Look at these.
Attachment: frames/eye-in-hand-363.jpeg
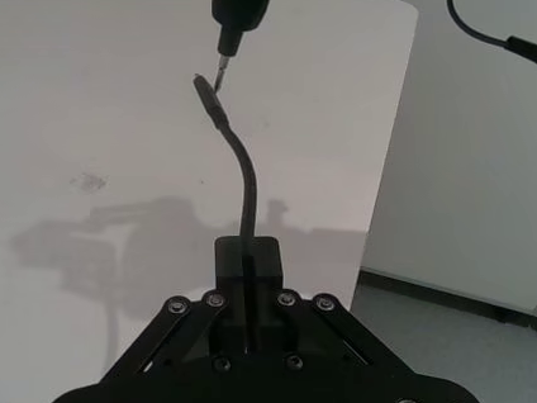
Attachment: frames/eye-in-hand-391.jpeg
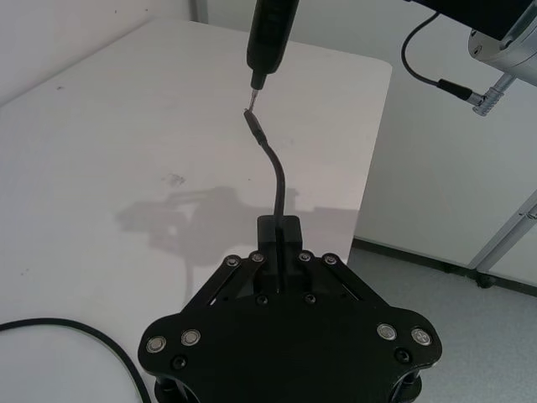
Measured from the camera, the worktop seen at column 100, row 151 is 39.3cm away.
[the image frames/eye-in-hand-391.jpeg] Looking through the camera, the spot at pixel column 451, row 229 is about 107.5cm away.
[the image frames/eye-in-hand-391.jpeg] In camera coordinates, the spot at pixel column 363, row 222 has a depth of 119.0cm.
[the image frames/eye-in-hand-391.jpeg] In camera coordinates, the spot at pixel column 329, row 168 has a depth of 40.0cm.
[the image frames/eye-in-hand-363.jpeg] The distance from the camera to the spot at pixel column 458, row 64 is 82.7cm.
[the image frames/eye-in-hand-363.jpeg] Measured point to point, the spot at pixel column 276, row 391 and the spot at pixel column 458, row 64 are 82.3cm apart.
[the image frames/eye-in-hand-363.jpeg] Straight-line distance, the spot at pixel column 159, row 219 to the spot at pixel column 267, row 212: 7.7cm.
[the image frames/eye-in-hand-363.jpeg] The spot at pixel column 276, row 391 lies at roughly 10.6cm from the camera.
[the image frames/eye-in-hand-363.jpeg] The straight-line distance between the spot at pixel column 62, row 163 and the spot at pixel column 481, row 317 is 116.5cm.
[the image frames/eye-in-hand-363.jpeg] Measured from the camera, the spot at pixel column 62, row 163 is 37.1cm away.
